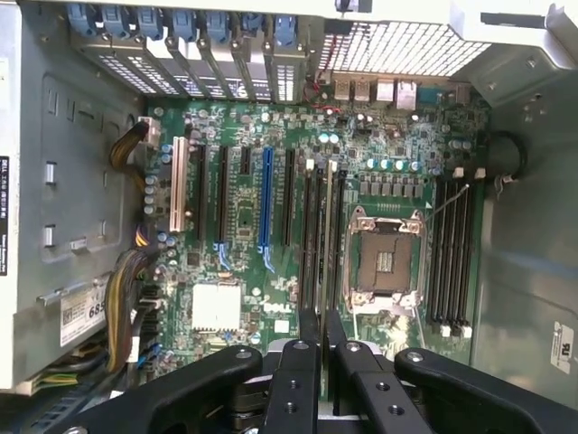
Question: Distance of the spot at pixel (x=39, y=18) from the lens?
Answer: 19.6 centimetres.

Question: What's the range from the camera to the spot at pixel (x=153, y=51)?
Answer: 22.8 centimetres.

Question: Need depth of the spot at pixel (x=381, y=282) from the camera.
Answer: 33.7 centimetres.

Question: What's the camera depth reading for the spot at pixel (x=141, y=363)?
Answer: 31.7 centimetres.

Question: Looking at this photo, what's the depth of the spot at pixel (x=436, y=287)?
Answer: 33.9 centimetres.

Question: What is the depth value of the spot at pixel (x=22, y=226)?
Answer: 19.2 centimetres.

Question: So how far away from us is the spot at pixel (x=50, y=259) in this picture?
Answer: 21.6 centimetres.

